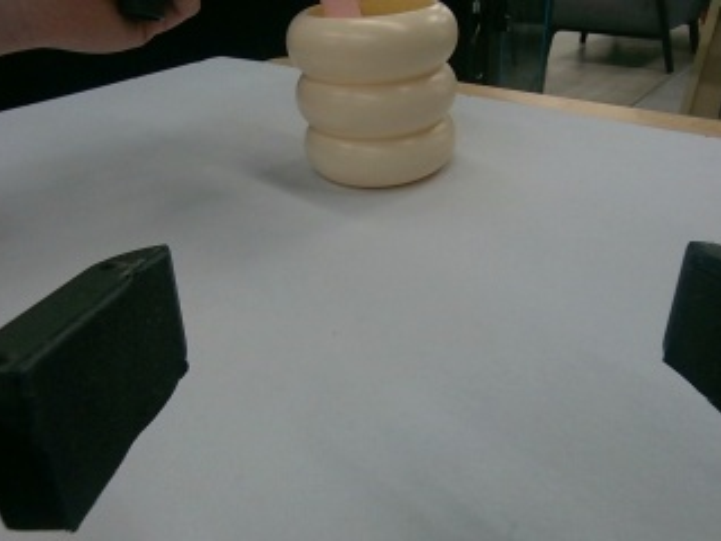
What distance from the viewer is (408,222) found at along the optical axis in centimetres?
27.7

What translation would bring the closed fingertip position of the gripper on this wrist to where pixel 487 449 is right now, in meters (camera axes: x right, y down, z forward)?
(0.026, 0.051, 0.043)

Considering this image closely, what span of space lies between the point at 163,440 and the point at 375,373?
78mm

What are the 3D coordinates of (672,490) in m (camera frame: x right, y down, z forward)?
(0.091, 0.064, 0.136)

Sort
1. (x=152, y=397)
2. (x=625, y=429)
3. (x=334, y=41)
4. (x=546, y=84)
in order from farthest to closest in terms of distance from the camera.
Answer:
(x=546, y=84) > (x=334, y=41) > (x=625, y=429) > (x=152, y=397)

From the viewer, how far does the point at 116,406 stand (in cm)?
7.3

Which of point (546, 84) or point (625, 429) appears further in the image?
point (546, 84)

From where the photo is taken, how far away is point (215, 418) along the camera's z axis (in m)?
0.179

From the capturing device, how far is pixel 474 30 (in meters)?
1.507

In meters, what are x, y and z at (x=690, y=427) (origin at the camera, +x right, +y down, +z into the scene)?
(0.107, 0.051, 0.151)

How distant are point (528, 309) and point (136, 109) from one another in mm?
463

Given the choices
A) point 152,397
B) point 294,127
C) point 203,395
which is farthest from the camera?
point 294,127

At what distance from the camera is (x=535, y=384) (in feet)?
0.570

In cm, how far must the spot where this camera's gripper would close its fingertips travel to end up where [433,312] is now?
10.2

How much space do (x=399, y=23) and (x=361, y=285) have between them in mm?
142

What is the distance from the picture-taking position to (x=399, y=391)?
0.586ft

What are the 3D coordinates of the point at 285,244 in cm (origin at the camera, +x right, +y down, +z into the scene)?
(-4.1, -1.4, 27.1)

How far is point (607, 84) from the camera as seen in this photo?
2712 mm

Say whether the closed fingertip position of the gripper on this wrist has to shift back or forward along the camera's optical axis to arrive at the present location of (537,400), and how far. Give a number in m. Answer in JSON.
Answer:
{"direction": "forward", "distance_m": 0.057}

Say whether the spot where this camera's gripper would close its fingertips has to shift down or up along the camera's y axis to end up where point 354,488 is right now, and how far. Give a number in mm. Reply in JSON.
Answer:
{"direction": "down", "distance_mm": 60}

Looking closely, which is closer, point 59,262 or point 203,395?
point 203,395

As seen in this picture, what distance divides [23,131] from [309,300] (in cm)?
40.9

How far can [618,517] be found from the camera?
0.132 meters

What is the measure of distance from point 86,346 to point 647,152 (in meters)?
0.358

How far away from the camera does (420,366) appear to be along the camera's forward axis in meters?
0.188

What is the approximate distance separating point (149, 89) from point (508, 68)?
1.404 metres

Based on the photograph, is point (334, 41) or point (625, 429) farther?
point (334, 41)
